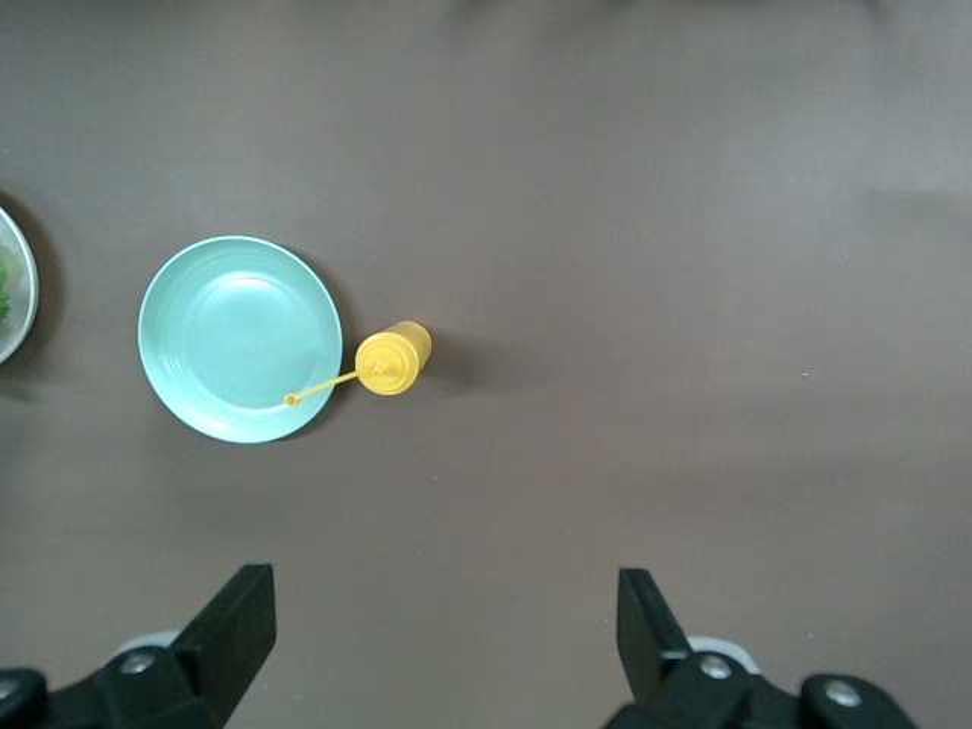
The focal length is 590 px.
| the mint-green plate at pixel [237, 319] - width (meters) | 0.20 |
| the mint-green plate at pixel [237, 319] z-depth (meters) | 0.58 |
